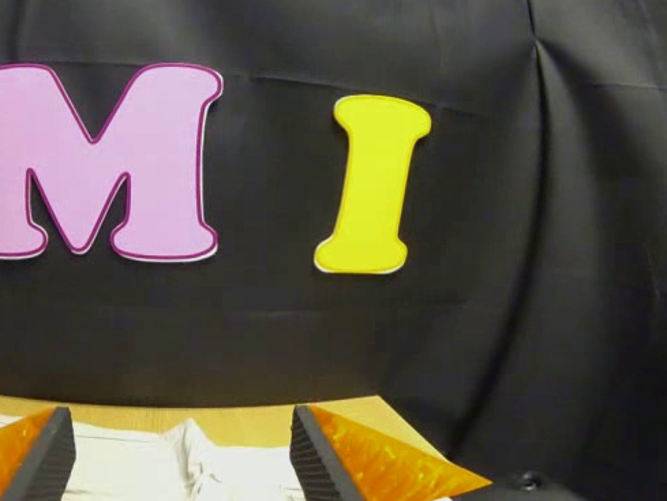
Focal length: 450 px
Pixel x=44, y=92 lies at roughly 43 centimeters from the camera.
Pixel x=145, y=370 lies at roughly 63 centimeters from the camera.
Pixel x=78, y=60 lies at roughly 45 centimeters from the camera.
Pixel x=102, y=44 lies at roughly 45 centimeters from the camera.
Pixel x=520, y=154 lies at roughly 82 centimeters from the camera.
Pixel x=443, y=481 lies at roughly 10 centimeters from the camera.
